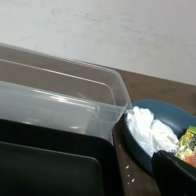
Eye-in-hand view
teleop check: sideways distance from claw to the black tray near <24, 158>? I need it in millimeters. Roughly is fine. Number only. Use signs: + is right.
-74

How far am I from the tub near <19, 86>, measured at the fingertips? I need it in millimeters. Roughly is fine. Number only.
172

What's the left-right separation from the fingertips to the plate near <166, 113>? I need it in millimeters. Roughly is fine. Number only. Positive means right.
209

